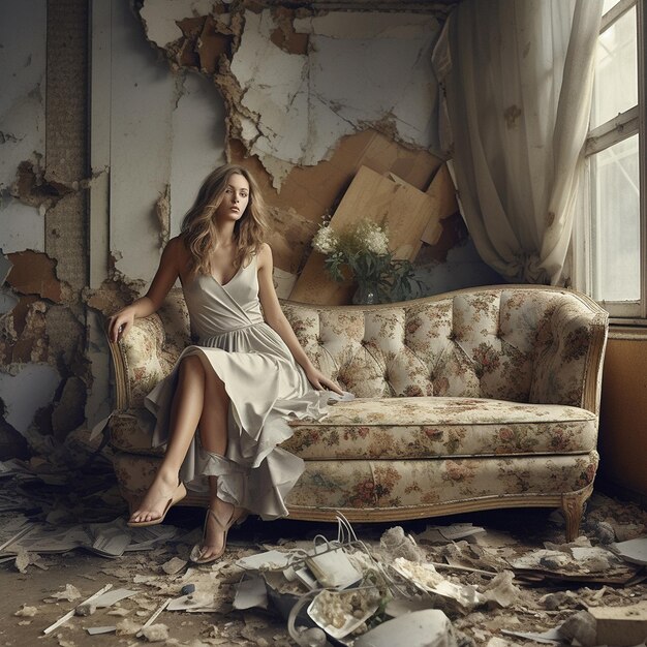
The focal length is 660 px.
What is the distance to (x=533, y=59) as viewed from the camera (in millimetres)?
3400

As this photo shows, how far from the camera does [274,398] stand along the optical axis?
7.93ft

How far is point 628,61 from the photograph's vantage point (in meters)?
3.06

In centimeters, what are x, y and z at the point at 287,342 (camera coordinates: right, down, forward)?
(-16, 8, 293)

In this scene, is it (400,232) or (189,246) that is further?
(400,232)

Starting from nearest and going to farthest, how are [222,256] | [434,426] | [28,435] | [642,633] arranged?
[642,633] → [434,426] → [222,256] → [28,435]

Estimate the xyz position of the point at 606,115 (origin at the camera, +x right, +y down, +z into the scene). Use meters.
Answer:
(1.40, -1.03, 3.29)

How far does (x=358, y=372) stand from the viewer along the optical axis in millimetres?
3117

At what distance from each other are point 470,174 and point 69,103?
2.34 meters

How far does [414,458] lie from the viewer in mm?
2457

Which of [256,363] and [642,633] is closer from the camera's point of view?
[642,633]

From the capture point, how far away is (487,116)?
145 inches

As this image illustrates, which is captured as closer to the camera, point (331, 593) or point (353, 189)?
point (331, 593)

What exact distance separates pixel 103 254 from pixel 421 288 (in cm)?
185

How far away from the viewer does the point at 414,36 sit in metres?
3.94

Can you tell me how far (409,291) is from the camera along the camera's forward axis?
145 inches

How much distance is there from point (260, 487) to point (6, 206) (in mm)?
2484

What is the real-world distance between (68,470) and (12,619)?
184 centimetres

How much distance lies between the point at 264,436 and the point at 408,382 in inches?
39.2

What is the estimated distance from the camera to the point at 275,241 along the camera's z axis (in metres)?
3.86

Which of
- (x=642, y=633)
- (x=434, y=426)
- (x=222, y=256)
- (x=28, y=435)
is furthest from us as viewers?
(x=28, y=435)

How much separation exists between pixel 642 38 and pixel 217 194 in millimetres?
1947

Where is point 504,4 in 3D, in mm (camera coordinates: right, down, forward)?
(968, -1701, 3547)
